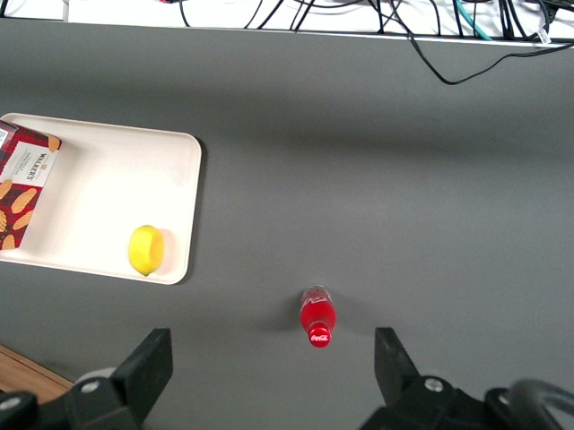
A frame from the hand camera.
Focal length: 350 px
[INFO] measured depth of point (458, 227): 591 mm.
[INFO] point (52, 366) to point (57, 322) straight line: 82 mm.
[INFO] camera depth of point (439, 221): 592 mm.
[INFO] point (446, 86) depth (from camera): 592 mm.
